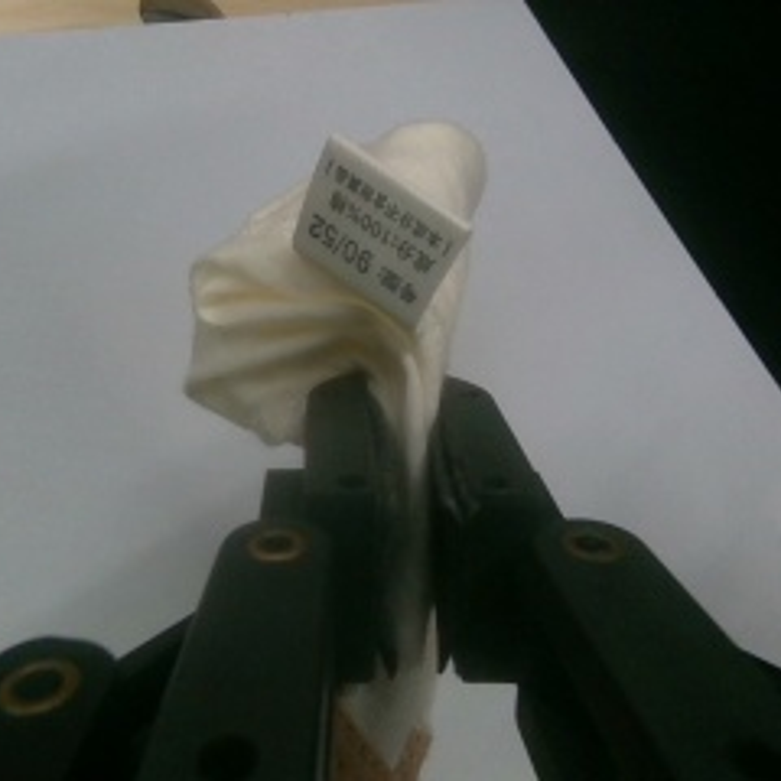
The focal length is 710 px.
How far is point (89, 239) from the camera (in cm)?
28.4
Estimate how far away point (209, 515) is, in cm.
26.6
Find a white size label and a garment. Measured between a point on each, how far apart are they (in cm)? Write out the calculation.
White size label: at (382, 242), depth ≈ 9.3 cm
Garment: at (317, 327), depth ≈ 10.6 cm
Difference in the image plane ≈ 1.3 cm
Depth difference = 10.6 - 9.3 = 1.3 cm
Straight-line distance = √(difference in the image plane² + depth difference²) = √(1.3² + 1.3²) = 1.8 cm
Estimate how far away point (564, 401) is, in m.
0.367
